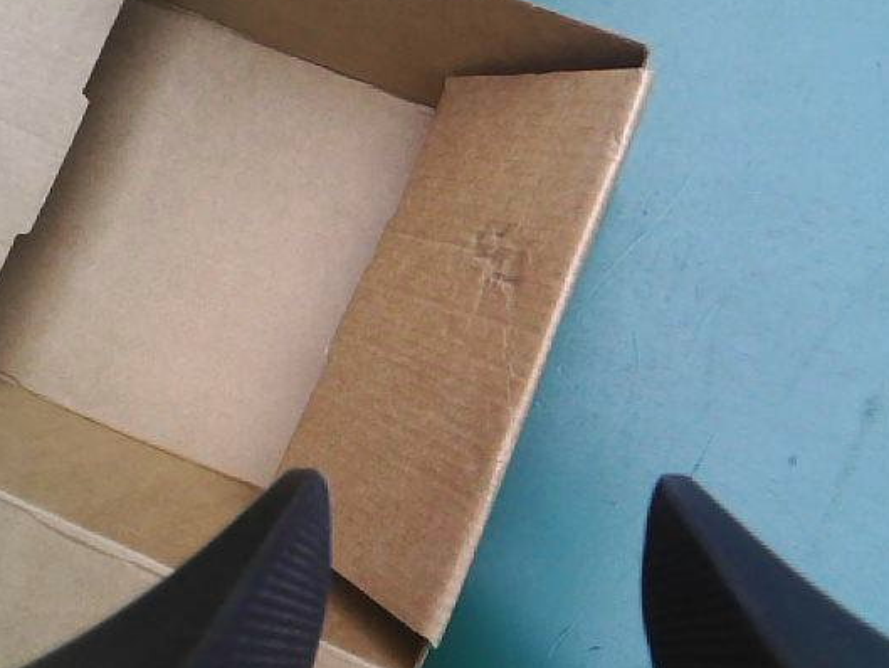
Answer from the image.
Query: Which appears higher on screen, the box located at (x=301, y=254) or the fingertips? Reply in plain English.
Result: The box located at (x=301, y=254) is higher in the picture.
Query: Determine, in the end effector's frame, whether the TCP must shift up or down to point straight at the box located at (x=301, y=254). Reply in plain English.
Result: In the tool frame, the vertical direction toward the box located at (x=301, y=254) is down.
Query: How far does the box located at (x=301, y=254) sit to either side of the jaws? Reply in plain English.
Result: For the fingers to line up with the box located at (x=301, y=254), the hand should shift 7.7 centimeters to the left.
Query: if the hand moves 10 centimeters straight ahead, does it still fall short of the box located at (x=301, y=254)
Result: Yes
